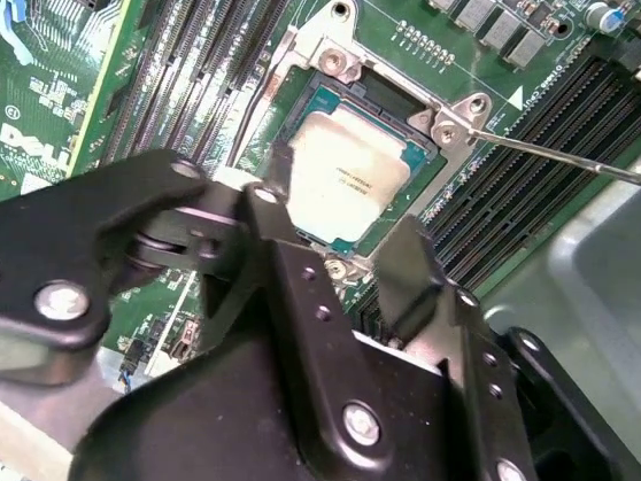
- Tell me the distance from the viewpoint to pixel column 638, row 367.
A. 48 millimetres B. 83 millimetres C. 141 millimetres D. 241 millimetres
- C. 141 millimetres
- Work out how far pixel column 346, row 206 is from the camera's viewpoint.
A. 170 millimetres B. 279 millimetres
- A. 170 millimetres
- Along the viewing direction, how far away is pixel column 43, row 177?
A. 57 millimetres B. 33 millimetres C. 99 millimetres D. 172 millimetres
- D. 172 millimetres
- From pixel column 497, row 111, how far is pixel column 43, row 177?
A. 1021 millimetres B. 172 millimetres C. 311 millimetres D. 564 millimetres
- B. 172 millimetres
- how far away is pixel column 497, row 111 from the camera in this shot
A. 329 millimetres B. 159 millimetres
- B. 159 millimetres
